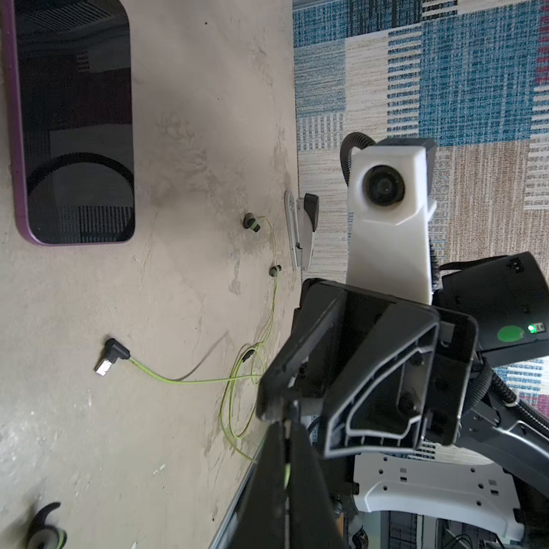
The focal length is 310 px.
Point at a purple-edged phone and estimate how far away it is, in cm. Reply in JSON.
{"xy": [67, 39], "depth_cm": 17.0}
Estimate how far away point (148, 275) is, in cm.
23.6
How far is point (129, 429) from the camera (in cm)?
22.1
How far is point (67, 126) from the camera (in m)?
0.171
